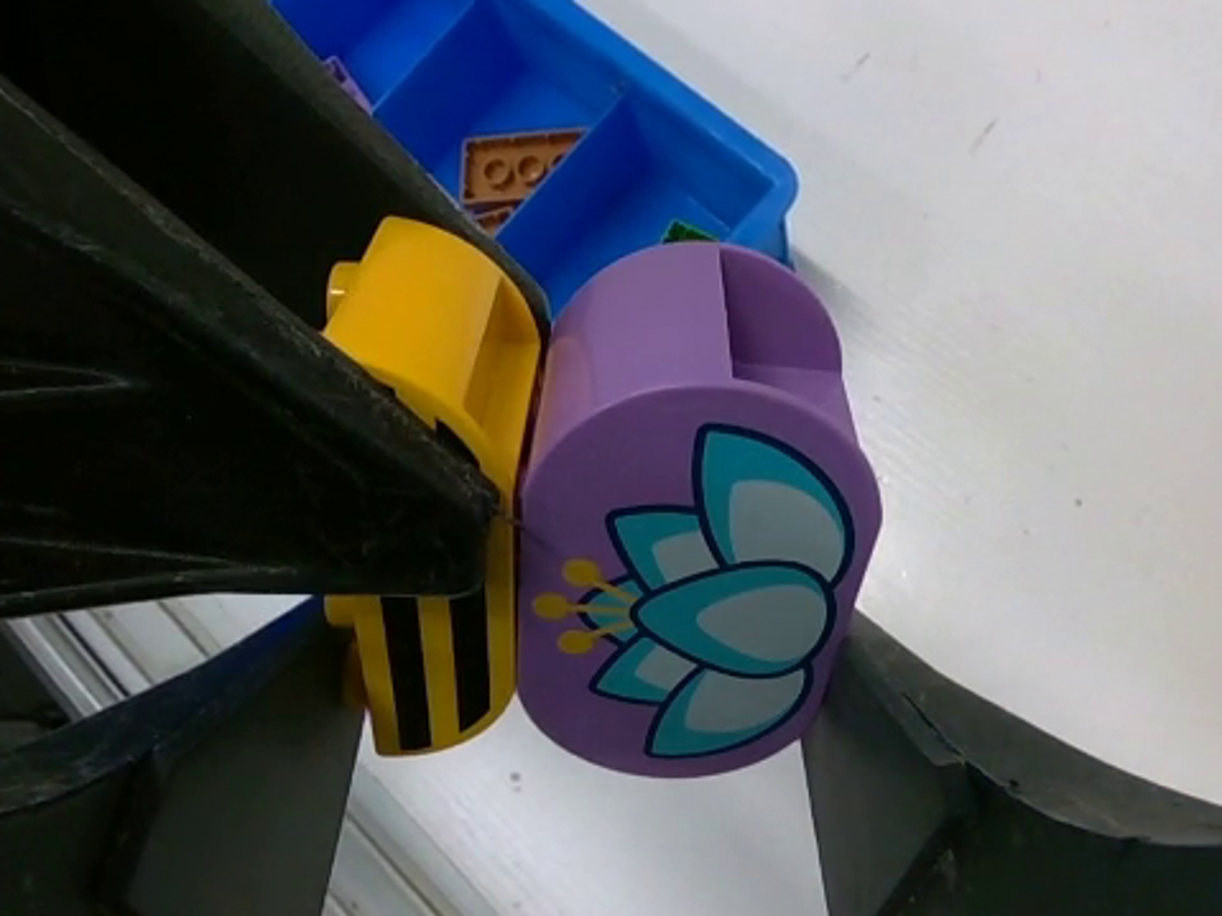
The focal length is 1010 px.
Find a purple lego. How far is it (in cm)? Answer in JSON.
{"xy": [702, 496], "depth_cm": 10.4}
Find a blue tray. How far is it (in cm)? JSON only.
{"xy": [457, 44], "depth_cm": 42.6}
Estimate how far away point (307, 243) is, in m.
0.123
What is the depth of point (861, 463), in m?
0.102
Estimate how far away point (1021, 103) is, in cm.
42.3
